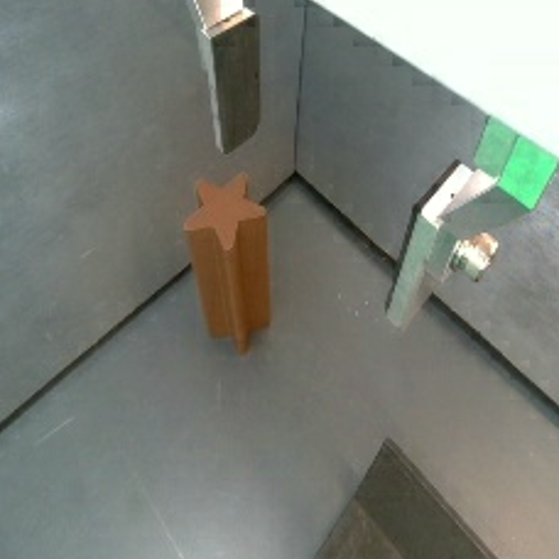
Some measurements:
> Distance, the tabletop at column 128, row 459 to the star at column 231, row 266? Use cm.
Roughly 13.6 centimeters in a straight line.
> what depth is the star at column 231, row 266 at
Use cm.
About 24.8 centimeters.
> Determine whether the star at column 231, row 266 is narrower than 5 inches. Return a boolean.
True
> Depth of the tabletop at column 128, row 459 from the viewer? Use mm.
Around 279 millimeters.
